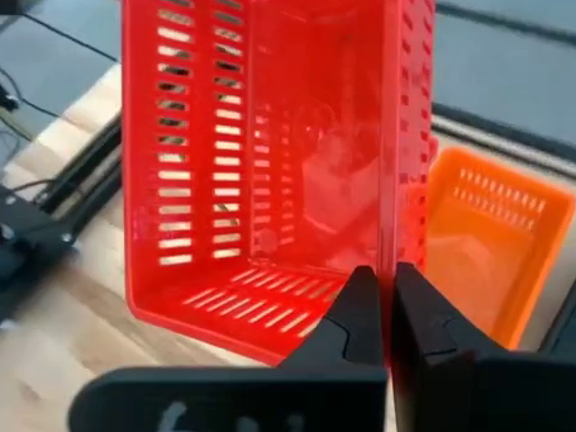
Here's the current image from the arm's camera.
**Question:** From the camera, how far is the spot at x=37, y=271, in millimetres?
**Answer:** 490 mm

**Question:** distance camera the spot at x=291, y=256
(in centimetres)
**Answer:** 19.5 cm

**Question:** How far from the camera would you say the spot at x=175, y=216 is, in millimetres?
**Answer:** 181 mm

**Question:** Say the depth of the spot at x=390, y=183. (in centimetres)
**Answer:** 9.8 cm

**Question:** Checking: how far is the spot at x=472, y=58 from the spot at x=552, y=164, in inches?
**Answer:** 59.1 in

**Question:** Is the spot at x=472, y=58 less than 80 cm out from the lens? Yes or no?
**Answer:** no

